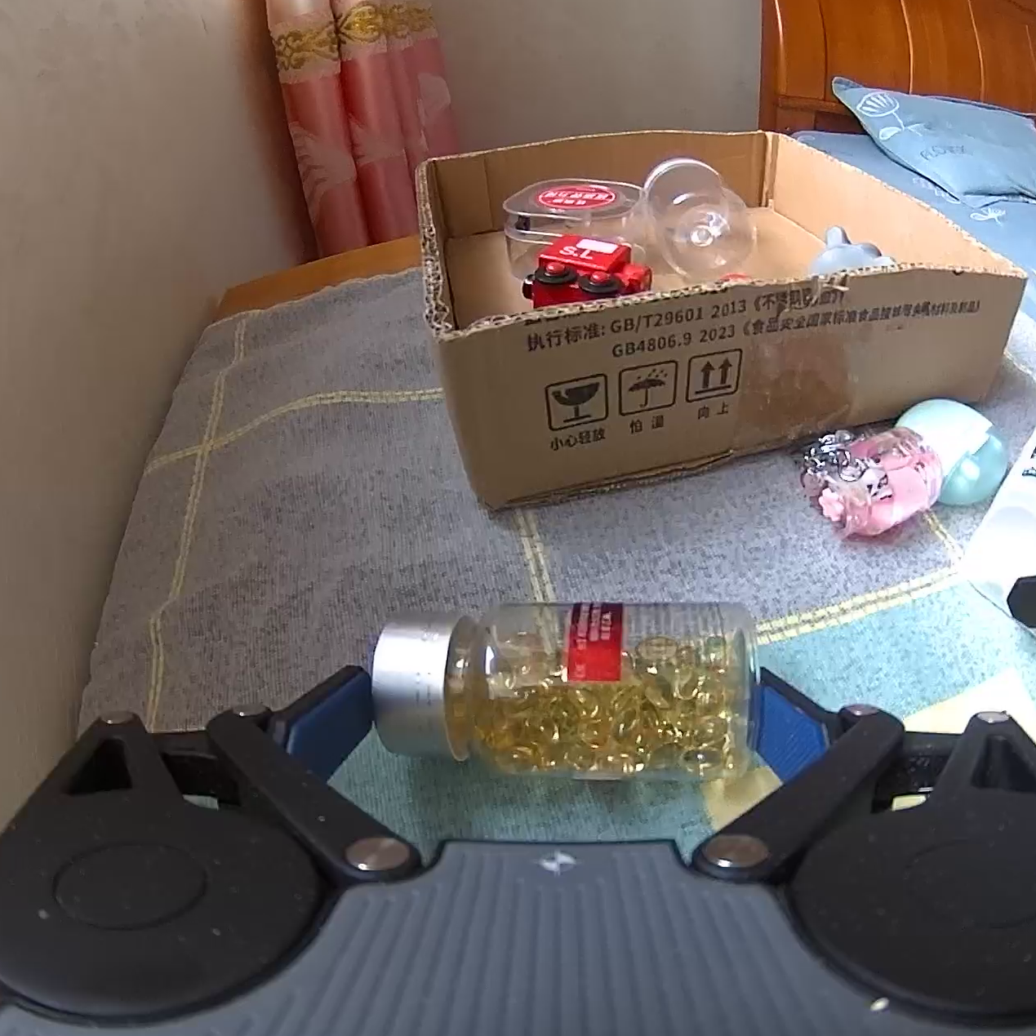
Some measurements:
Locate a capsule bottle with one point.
(x=571, y=692)
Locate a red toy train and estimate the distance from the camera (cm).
(x=583, y=273), 25 cm
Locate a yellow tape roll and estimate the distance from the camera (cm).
I don't see a yellow tape roll.
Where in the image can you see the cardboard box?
(x=726, y=365)
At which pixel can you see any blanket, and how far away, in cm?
(x=302, y=489), 24 cm
